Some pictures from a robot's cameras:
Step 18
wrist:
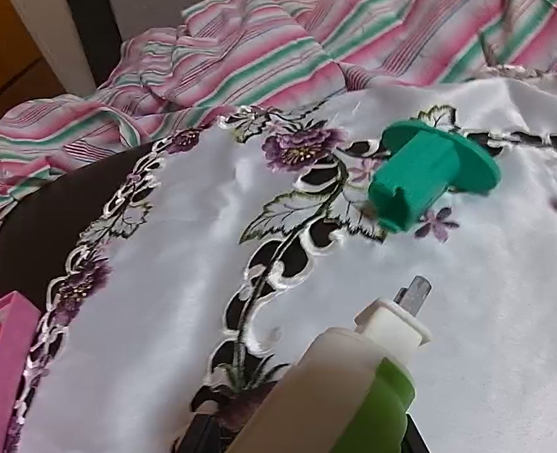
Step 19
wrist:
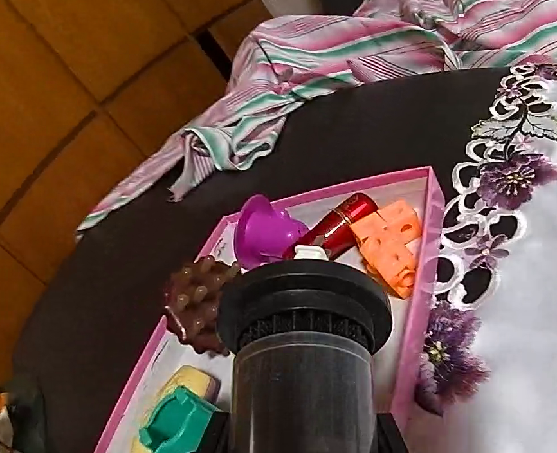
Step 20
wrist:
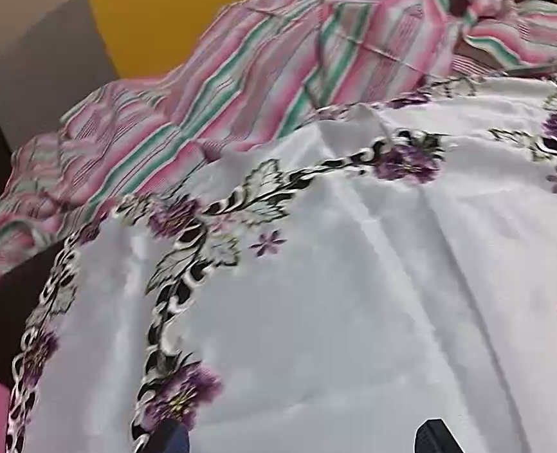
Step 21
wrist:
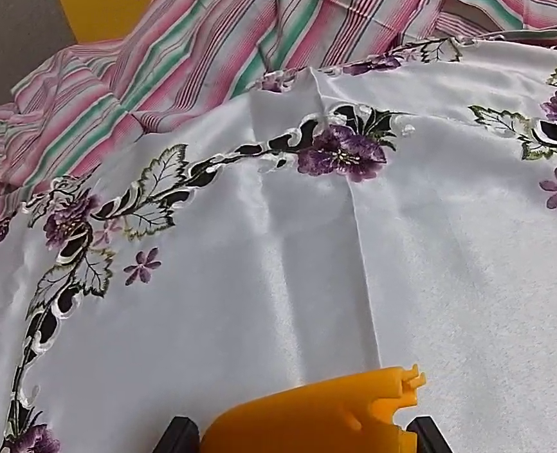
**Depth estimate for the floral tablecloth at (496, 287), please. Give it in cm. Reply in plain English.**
Depth: 16.7 centimetres.

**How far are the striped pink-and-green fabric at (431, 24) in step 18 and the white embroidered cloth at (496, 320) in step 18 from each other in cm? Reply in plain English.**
Roughly 44.0 centimetres in a straight line.

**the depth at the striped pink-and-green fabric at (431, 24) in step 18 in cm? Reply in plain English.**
About 44.6 centimetres.

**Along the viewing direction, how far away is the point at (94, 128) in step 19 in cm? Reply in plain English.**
Looks like 87.1 centimetres.

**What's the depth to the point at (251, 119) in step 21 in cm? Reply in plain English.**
33.2 centimetres from the camera.

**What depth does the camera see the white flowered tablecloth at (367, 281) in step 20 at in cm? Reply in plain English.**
Its depth is about 26.5 centimetres.

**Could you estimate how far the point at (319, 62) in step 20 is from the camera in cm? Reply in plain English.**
Its depth is about 59.1 centimetres.

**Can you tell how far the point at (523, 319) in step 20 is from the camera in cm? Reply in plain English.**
Approximately 20.4 centimetres.

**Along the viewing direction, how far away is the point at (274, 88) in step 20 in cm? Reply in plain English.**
61.3 centimetres, roughly.

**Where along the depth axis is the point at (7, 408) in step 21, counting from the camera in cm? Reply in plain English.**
Roughly 19.7 centimetres from the viewpoint.

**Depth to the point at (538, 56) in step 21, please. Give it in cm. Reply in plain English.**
Around 30.2 centimetres.

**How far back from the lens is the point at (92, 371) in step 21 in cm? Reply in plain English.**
About 19.4 centimetres.

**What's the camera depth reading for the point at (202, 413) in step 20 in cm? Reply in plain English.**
I'd say 21.8 centimetres.

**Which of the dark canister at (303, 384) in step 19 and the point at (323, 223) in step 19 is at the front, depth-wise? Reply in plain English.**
Pretty sure it's the dark canister at (303, 384) in step 19.

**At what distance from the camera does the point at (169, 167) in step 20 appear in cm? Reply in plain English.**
61.9 centimetres.

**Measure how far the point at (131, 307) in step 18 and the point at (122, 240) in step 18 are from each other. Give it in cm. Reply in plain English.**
My estimate is 7.3 centimetres.

